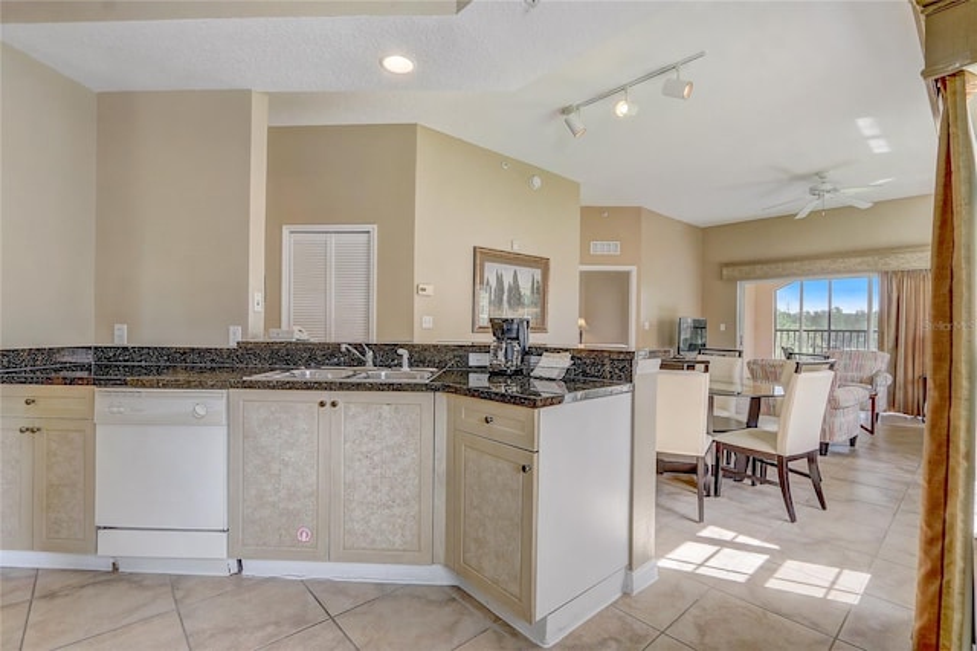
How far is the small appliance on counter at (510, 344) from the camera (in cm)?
232.8
